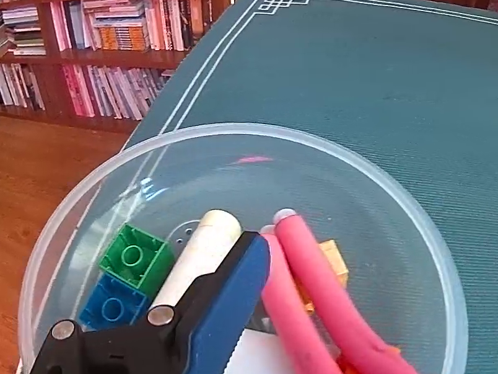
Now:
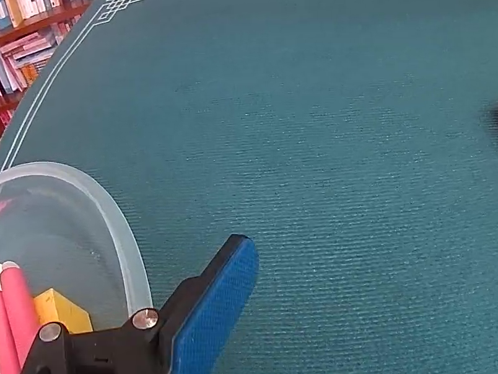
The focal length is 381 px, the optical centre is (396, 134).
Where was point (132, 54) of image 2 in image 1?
[316, 53]
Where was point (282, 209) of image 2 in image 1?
[496, 208]
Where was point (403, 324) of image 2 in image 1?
out of view
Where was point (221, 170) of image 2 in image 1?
[441, 171]
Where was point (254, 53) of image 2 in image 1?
[441, 84]
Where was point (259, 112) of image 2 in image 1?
[460, 133]
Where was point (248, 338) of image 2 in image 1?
[484, 295]
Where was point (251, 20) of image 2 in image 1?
[428, 55]
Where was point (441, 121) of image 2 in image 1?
out of view
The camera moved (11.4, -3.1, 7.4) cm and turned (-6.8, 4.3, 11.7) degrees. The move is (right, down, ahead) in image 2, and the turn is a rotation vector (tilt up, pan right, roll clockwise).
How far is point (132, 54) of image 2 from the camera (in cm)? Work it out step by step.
Same point in image 1: (316, 53)
Lens distortion: too large to triangulate
Depth by eye ≈ 28.1 cm
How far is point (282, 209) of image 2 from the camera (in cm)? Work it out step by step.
Same point in image 1: (496, 208)
Lens distortion: too large to triangulate
Depth by eye ≈ 18.8 cm
